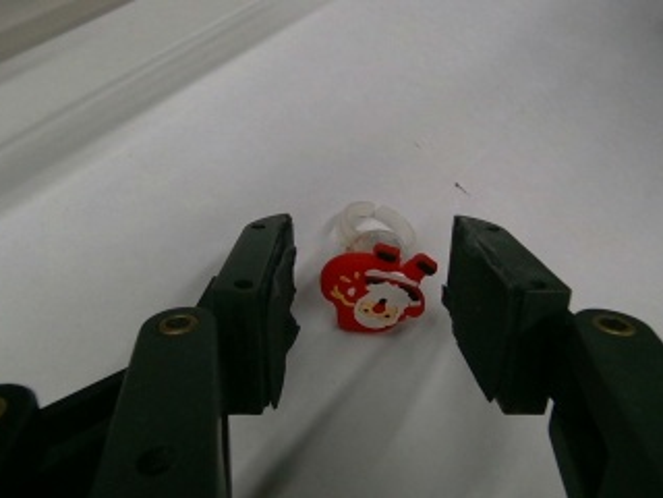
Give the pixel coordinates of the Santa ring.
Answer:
(376,295)

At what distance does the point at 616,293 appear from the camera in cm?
12.5

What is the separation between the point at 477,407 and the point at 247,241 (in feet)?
0.223

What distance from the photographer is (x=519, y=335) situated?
6.5 centimetres

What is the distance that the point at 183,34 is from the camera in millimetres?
147

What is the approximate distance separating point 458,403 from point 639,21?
183 millimetres

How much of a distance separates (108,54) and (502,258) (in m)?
0.132

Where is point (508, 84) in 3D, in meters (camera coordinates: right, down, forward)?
(0.063, -0.058, 0.157)

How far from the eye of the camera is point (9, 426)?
0.051 meters

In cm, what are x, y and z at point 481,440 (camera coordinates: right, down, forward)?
(3.5, 4.4, 10.3)

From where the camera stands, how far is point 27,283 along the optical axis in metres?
0.106

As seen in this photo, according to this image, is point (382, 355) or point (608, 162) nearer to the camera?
point (382, 355)

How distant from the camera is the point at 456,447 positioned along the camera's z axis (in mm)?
101

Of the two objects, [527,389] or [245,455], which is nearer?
[527,389]

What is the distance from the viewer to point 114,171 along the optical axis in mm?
122

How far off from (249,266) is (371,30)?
122mm

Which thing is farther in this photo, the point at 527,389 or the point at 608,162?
the point at 608,162

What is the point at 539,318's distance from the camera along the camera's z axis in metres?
0.063
